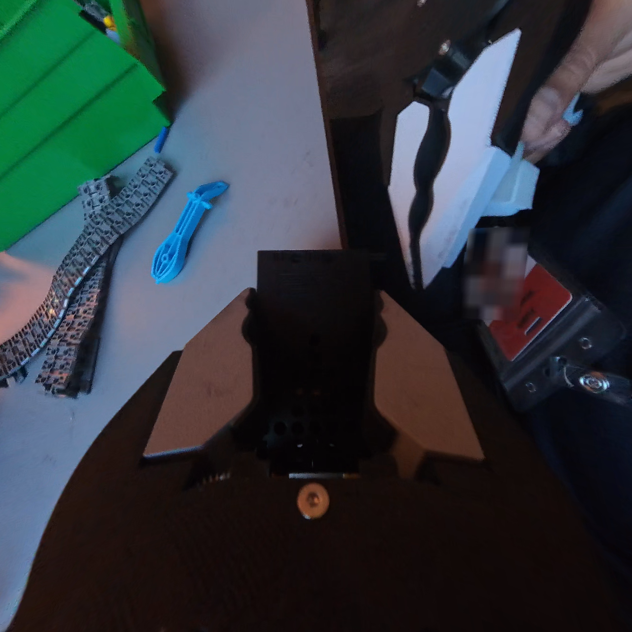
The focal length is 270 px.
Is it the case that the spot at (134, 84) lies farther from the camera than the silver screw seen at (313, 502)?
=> yes
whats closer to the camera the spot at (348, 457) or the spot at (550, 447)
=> The nearer to the camera, of the spot at (348, 457) and the spot at (550, 447), is the spot at (348, 457).
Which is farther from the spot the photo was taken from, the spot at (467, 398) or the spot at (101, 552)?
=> Between the spot at (467, 398) and the spot at (101, 552), the object deeper in the scene is the spot at (467, 398).
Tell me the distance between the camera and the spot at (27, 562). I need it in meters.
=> The depth of the spot at (27, 562) is 0.215 m.
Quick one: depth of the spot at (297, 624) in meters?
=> In this image, the depth of the spot at (297, 624) is roughly 0.037 m.
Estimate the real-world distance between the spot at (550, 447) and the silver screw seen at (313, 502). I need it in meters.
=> Measured point to point, the spot at (550, 447) and the silver screw seen at (313, 502) are 0.178 m apart.
